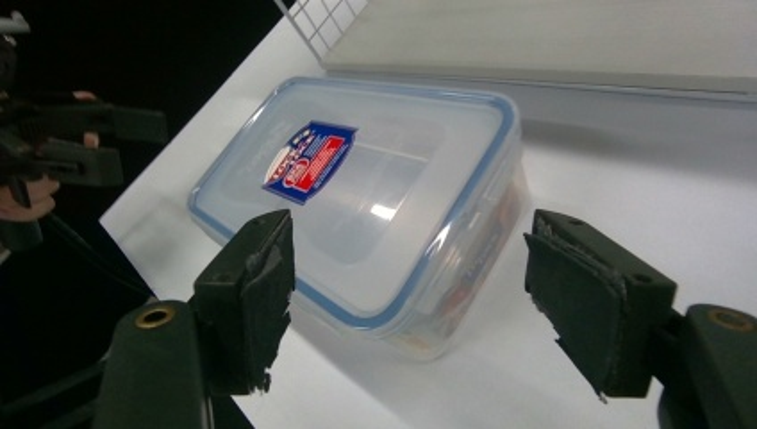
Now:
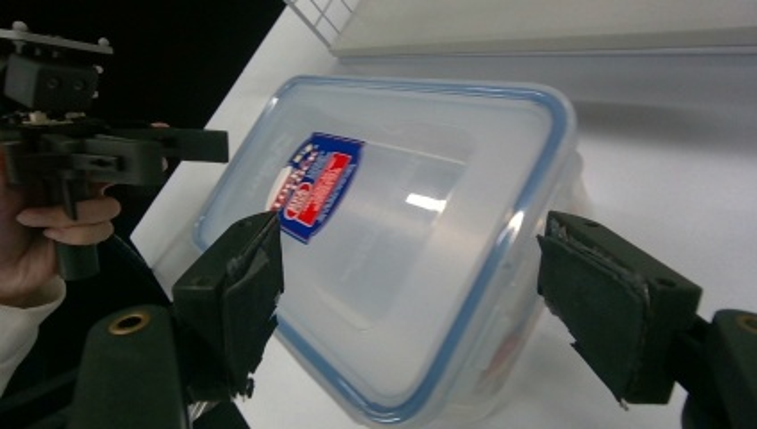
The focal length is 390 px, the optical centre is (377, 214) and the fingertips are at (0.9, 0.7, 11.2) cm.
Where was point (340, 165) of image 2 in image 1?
[334, 145]
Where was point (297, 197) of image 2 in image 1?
[295, 170]
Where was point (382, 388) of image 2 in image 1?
[360, 305]
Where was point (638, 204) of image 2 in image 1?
[567, 197]
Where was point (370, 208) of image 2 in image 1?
[357, 179]
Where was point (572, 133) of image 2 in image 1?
[516, 129]
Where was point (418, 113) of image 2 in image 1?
[400, 110]
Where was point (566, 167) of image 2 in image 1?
[510, 152]
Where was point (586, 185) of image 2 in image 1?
[528, 179]
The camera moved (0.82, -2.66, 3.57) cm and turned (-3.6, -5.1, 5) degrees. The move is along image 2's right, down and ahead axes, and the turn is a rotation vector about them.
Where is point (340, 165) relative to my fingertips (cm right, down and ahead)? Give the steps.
Same point in image 1: (334, 145)
Lens distortion: small
With the camera's turn undone = (334, 145) rotated by (3.6, 5.1, -5) degrees = (362, 123)
Shift in y = 123 - 165 = -42 px
Pixels from centre = 123 - 214 = -91 px
Depth = (focal length · move down - pixels from centre · move ahead) / shift = (390 · (-2.66) - (-91) · 3.57) / (-42) = (-1037.4 - (-324.87)) / (-42) = -712.53 / (-42) = 17.0 cm
Right of the camera = (x - centre x) · depth / focal length = (340 - 377) · 17.0 / 390 = -1.6 cm
Down from the camera = (y - centre y) · depth / focal length = (165 - 214) · 17.0 / 390 = -2.1 cm
From the fingertips = (right, down, depth) - fingertips = (-1.6, -2.1, 17.0) - (0.9, 0.7, 11.2) = (-2.5, -2.8, 5.8) cm
Between the fingers? no
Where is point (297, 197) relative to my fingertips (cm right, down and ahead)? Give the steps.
Same point in image 1: (295, 170)
Lens distortion: small
With the camera's turn undone = (295, 170) rotated by (3.6, 5.1, -5) degrees = (326, 152)
Shift in y = 152 - 197 = -45 px
Pixels from centre = 152 - 214 = -62 px
Depth = (focal length · move down - pixels from centre · move ahead) / shift = (390 · (-2.66) - (-62) · 3.57) / (-45) = (-1037.4 - (-221.34)) / (-45) = -816.06 / (-45) = 18.1 cm
Right of the camera = (x - centre x) · depth / focal length = (297 - 377) · 18.1 / 390 = -3.7 cm
Down from the camera = (y - centre y) · depth / focal length = (197 - 214) · 18.1 / 390 = -0.8 cm
From the fingertips = (right, down, depth) - fingertips = (-3.7, -0.8, 18.1) - (0.9, 0.7, 11.2) = (-4.6, -1.5, 6.9) cm
Between the fingers? no
